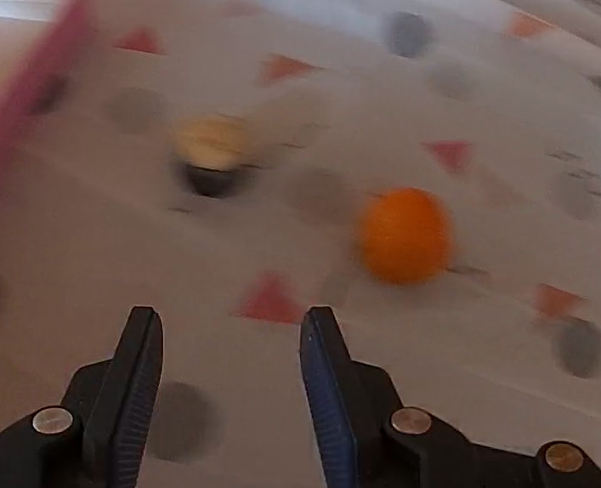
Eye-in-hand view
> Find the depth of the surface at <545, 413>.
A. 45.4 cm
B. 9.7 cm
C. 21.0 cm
C
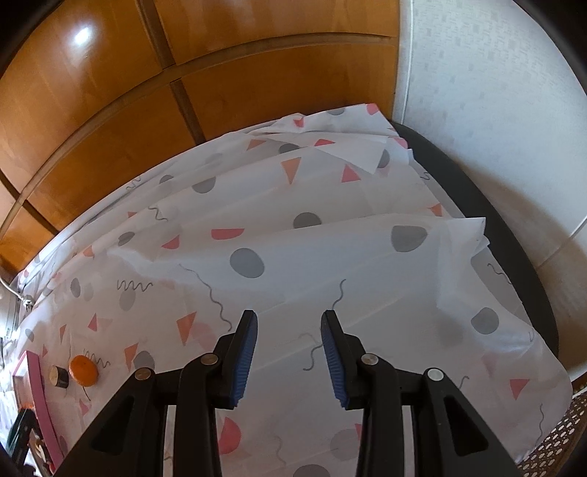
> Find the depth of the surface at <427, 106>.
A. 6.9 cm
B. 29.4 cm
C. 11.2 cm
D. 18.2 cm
B
